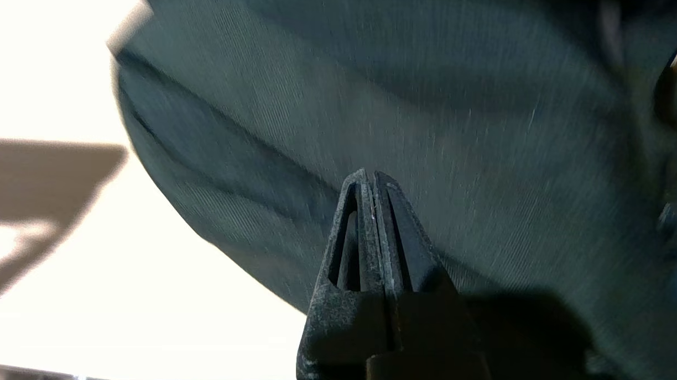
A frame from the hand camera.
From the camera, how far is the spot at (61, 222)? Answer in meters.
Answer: 0.240 meters.
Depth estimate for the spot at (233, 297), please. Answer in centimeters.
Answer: 20.7 centimeters.
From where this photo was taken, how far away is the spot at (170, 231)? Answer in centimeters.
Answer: 23.3 centimeters.
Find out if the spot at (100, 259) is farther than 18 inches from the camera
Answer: No.
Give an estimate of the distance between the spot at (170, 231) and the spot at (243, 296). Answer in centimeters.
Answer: 7.0 centimeters.
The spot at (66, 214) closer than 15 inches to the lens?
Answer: Yes.
